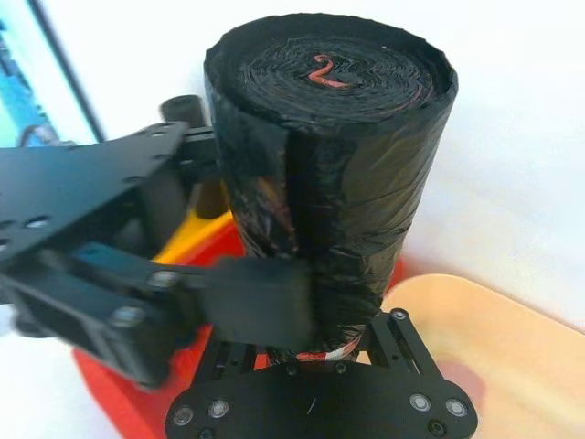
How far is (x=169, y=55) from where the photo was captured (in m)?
0.451

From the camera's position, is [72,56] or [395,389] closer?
[395,389]

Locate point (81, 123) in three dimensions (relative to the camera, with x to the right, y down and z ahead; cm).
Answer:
(-52.9, -23.8, 88.6)

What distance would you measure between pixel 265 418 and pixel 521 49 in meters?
0.219

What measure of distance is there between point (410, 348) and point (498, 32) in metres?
0.179

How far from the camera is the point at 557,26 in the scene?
17.7 centimetres

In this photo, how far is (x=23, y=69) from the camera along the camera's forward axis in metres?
1.126

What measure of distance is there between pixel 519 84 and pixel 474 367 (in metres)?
0.232

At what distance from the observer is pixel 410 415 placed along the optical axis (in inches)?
3.88

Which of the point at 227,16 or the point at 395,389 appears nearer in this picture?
the point at 395,389

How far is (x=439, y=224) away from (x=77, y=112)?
88.4cm

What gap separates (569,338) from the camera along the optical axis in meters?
0.253

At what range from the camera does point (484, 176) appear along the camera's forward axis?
9.85 inches

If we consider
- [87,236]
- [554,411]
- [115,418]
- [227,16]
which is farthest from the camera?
[227,16]

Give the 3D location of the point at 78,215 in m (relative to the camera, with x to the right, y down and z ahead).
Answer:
(-0.055, -0.001, 0.090)

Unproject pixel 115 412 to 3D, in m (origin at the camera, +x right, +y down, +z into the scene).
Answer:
(-0.124, 0.133, 0.246)

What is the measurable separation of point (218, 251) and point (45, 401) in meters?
0.212

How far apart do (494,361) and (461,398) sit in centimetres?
24.5

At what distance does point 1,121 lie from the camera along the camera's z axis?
1.704 metres

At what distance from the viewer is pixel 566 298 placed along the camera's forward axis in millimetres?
253

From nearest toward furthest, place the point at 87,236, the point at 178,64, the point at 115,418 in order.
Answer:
the point at 87,236 → the point at 115,418 → the point at 178,64

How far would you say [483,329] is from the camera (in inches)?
11.76

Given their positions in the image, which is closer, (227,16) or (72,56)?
(227,16)
